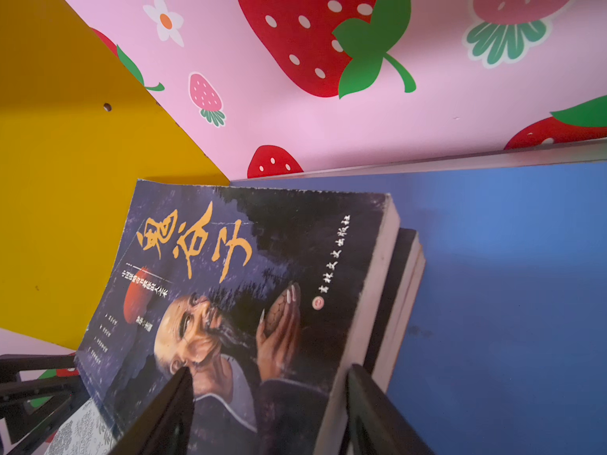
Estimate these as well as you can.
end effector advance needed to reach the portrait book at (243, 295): 3cm
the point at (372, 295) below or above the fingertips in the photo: Above
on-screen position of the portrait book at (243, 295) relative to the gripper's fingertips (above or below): Above
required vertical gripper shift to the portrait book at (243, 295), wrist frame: Up by 1cm
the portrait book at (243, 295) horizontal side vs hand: Left
